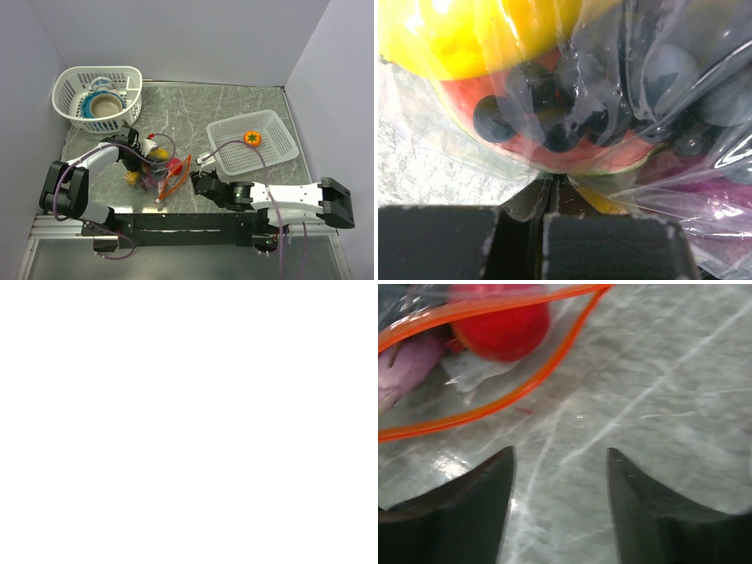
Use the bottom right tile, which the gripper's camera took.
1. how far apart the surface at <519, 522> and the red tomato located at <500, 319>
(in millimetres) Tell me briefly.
Looks like 158 mm.
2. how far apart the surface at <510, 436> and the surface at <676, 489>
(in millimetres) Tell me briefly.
Looks like 144 mm.
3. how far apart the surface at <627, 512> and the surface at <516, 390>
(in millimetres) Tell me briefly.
Looks like 176 mm.
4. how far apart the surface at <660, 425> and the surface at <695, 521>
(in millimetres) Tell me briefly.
Looks like 194 mm.
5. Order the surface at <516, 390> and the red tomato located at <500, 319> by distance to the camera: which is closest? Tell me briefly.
The red tomato located at <500, 319>.
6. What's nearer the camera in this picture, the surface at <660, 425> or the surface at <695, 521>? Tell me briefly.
the surface at <695, 521>
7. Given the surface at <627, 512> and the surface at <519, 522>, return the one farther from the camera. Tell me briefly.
The surface at <519, 522>, I'd say.
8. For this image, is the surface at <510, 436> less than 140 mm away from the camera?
no
